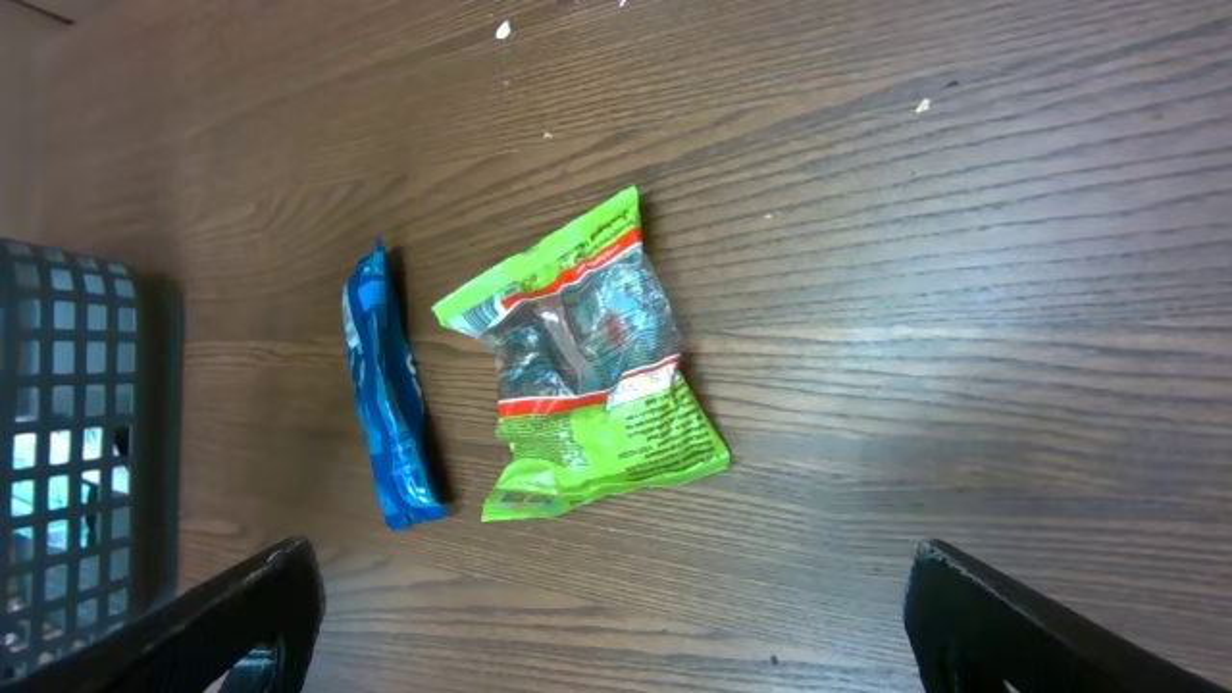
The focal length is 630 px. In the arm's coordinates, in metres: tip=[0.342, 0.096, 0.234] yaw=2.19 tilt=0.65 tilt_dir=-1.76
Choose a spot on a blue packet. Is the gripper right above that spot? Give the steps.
Blue packet: at (382, 376)
Where the gripper would land: (836, 426)
Offset right in the image ~ -0.286 m
Offset up in the image ~ 0.019 m
Image right, in the arm's axes = (cos(yaw), sin(yaw)) = (cos(2.19), sin(2.19)) = (-0.580, 0.814)
Image up, in the arm's axes = (-sin(yaw), cos(yaw)) = (-0.814, -0.580)
Move = offset right * image right + offset up * image up = -0.286 * (-0.580, 0.814) + 0.019 * (-0.814, -0.580) = (0.150, -0.244) m
New position = tip + move = (0.342, 0.096) + (0.150, -0.244) = (0.492, -0.148) m
Length of the move = sqrt(0.150**2 + (-0.244)**2) = 0.286 m
Lined up (within 0.02 m)? 0.286 >= 0.02, so no
